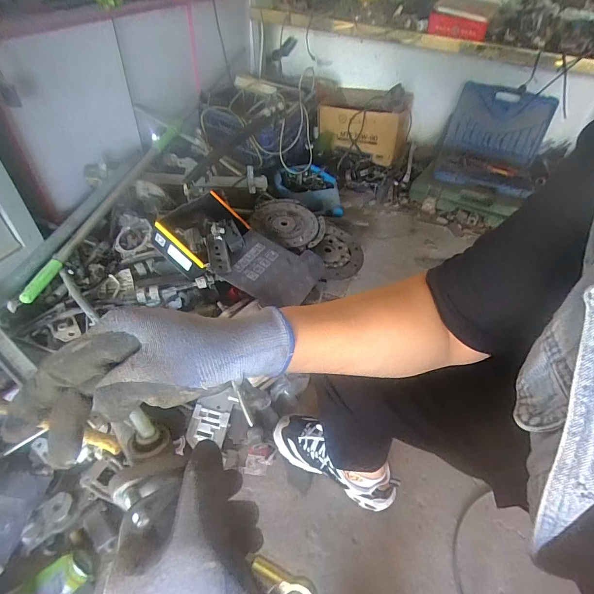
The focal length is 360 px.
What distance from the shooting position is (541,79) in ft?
3.98

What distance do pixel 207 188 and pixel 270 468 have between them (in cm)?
83.9

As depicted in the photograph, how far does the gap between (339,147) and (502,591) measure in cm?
153.4

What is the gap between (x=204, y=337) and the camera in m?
0.23

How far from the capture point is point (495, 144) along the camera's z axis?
1543 mm

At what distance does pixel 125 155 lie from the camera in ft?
3.83

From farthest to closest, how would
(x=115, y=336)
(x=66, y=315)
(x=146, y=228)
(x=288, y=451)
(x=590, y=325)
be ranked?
(x=146, y=228) → (x=66, y=315) → (x=288, y=451) → (x=115, y=336) → (x=590, y=325)

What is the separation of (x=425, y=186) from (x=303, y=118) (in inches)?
22.39

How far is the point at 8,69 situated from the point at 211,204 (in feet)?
1.67

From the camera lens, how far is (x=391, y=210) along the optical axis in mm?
1453

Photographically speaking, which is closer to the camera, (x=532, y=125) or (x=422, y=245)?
(x=422, y=245)

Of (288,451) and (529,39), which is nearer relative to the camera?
(288,451)

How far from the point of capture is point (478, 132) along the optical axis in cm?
155.4

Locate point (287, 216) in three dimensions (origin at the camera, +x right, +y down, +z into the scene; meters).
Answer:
(-0.031, -0.251, 1.132)

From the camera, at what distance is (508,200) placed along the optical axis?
4.442 feet

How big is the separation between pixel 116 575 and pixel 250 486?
22.81 inches

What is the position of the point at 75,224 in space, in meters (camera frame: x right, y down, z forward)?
(-0.593, -0.195, 0.977)

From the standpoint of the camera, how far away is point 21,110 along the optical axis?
2.796 ft

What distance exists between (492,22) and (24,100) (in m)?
1.43

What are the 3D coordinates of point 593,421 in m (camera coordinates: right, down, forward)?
(0.149, 0.063, 0.183)

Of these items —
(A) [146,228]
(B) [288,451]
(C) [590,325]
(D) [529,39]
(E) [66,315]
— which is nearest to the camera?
(C) [590,325]

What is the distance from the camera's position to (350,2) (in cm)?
144.5

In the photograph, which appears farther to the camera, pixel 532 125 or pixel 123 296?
pixel 532 125
